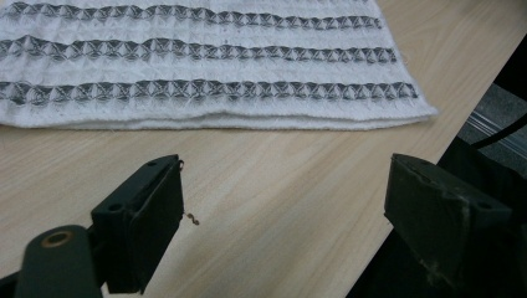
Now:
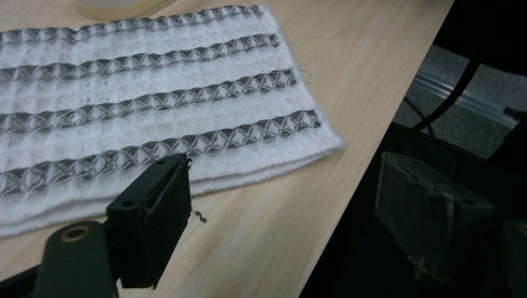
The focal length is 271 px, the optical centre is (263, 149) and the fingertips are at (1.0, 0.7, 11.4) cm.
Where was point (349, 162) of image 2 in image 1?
[439, 131]
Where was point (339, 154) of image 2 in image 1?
[431, 123]
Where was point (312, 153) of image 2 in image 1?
[413, 115]
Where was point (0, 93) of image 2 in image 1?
[161, 23]
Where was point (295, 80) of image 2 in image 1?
[395, 58]
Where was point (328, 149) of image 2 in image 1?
[426, 115]
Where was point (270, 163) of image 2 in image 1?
[378, 116]
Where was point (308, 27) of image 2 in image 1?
[402, 20]
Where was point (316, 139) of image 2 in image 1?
[414, 106]
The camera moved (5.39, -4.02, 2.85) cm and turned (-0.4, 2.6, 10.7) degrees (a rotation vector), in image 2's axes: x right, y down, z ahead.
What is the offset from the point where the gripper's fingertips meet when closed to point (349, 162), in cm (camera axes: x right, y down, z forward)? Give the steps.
In image 1: (439, 131)
Lens distortion: small
Without the rotation = (439, 131) rotated by (0.4, -2.6, -10.7) degrees = (416, 99)
Parallax in x = 416 - 349 = 67 px
Pixels from centre = 416 - 263 = 153 px
Depth = (focal length * move right - pixels from centre * move ahead) / parallax = (271 * 5.39 - 153 * 2.85) / 67 = (1460.69 - 436.05) / 67 = 1024.64 / 67 = 15.3 cm
Right of the camera = (x - centre x) * depth / focal length = (349 - 263) * 15.3 / 271 = 4.9 cm
Down from the camera = (y - centre y) * depth / focal length = (162 - 149) * 15.3 / 271 = 0.7 cm
Offset = (right, down, depth) - fingertips = (4.9, 0.7, 15.3) - (1.0, 0.7, 11.4) = (3.9, 0.0, 3.9) cm
If I closed now, would that point be between the fingertips? no
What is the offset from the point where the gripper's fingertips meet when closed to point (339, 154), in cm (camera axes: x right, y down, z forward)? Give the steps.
In image 1: (431, 123)
Lens distortion: small
Without the rotation = (431, 123) rotated by (0.4, -2.6, -10.7) degrees = (407, 93)
Parallax in x = 407 - 339 = 68 px
Pixels from centre = 407 - 263 = 144 px
Depth = (focal length * move right - pixels from centre * move ahead) / parallax = (271 * 5.39 - 144 * 2.85) / 68 = (1460.69 - 410.4) / 68 = 1050.29 / 68 = 15.4 cm
Right of the camera = (x - centre x) * depth / focal length = (339 - 263) * 15.4 / 271 = 4.3 cm
Down from the camera = (y - centre y) * depth / focal length = (154 - 149) * 15.4 / 271 = 0.3 cm
Offset = (right, down, depth) - fingertips = (4.3, 0.3, 15.4) - (1.0, 0.7, 11.4) = (3.3, -0.4, 4.0) cm
If I closed now, would that point be between the fingertips? no
